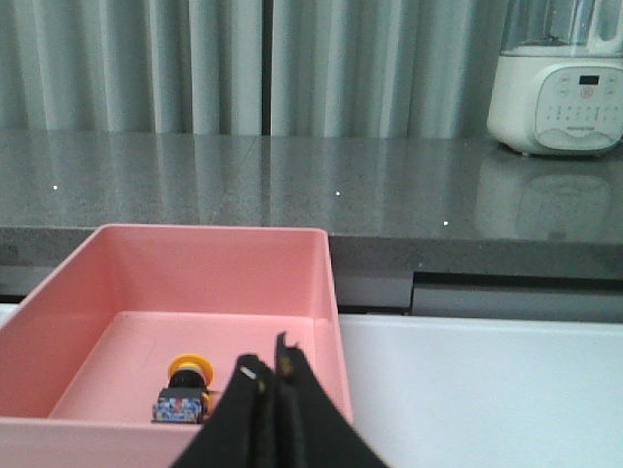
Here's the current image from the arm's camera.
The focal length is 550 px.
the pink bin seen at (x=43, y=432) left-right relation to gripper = left
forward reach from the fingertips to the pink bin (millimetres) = 141
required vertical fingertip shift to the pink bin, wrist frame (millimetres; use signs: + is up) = -126
